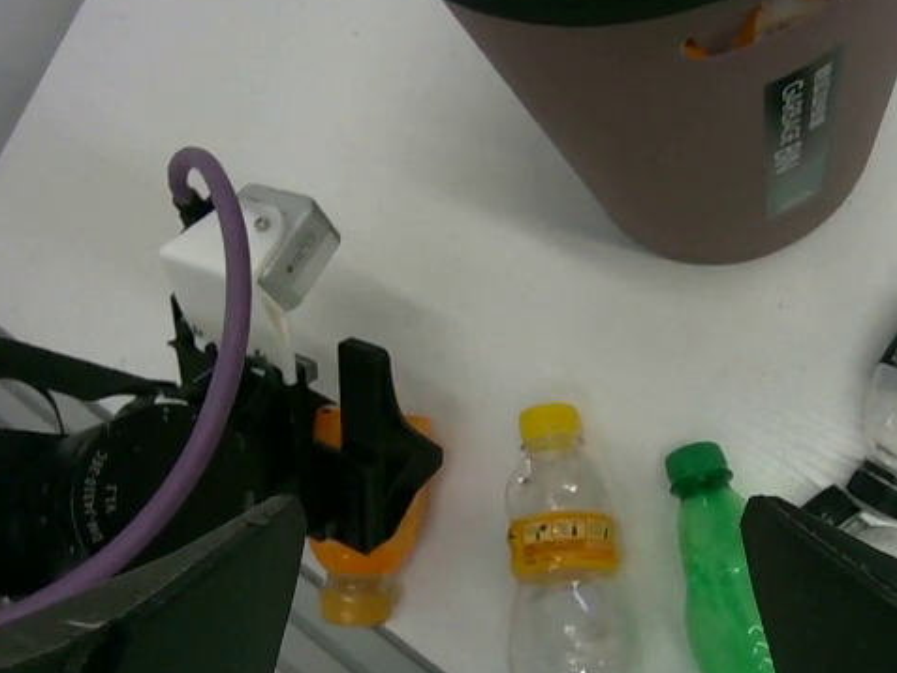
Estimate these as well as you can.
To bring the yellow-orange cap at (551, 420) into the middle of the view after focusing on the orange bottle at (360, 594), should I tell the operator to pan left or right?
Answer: right
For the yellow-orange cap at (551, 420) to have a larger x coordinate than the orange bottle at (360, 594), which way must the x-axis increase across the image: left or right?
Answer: right
